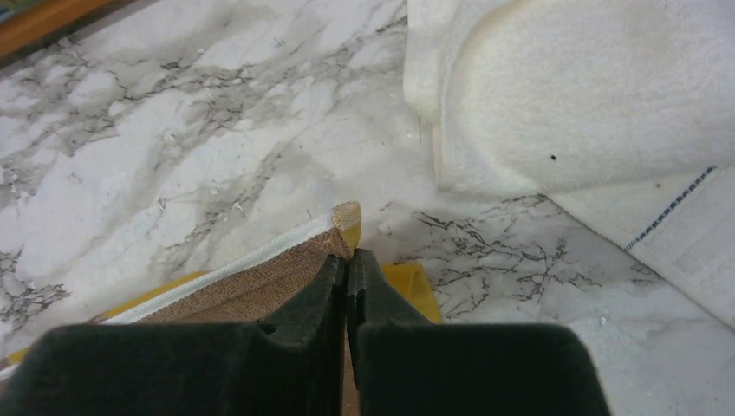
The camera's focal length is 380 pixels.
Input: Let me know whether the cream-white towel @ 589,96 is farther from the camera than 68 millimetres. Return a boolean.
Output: True
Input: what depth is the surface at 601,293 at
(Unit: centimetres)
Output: From where the picture was taken, the surface at 601,293 is about 18.3 centimetres away.
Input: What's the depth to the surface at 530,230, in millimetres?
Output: The surface at 530,230 lies at roughly 192 millimetres from the camera.
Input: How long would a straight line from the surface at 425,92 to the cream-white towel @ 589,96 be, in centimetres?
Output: The distance separating the surface at 425,92 and the cream-white towel @ 589,96 is roughly 7.0 centimetres.
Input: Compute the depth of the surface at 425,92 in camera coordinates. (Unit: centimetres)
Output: In this image, the depth of the surface at 425,92 is roughly 17.9 centimetres.
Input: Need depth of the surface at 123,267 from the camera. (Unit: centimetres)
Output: The z-distance from the camera to the surface at 123,267 is 25.7 centimetres.
